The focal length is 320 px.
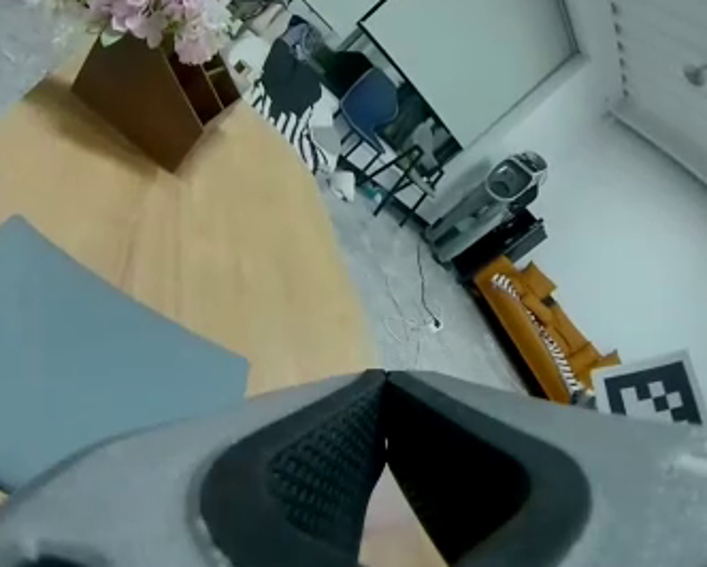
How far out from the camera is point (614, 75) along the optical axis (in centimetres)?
234.5

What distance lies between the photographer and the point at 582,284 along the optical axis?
9.692 feet

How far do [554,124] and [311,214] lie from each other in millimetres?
3475

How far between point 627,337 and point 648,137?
86.88 inches

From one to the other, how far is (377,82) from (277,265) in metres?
2.198

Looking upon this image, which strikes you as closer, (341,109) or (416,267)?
(341,109)

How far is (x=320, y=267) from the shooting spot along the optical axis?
19.08 inches

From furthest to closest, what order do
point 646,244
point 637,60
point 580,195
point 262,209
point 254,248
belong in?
1. point 580,195
2. point 646,244
3. point 637,60
4. point 262,209
5. point 254,248

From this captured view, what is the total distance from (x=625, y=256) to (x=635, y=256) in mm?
112

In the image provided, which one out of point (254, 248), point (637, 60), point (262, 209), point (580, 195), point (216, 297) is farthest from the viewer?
point (580, 195)

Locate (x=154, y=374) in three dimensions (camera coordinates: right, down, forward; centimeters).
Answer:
(-13.6, 6.6, 21.0)

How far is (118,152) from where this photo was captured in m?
0.284

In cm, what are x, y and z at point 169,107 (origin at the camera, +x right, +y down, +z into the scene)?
(-20.4, -17.9, 29.1)

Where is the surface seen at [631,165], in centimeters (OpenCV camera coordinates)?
(312.5, -119.1, 269.0)

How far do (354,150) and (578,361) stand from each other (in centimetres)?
278.0

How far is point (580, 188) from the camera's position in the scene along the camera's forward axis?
9.994ft

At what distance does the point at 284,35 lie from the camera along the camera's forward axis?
1.595 meters

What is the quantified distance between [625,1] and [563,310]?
3.053 meters

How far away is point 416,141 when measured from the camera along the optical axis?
232.8 centimetres

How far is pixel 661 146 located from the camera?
2357mm

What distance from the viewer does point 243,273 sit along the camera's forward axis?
1.142ft

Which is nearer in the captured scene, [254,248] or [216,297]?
[216,297]

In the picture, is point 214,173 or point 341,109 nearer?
point 214,173
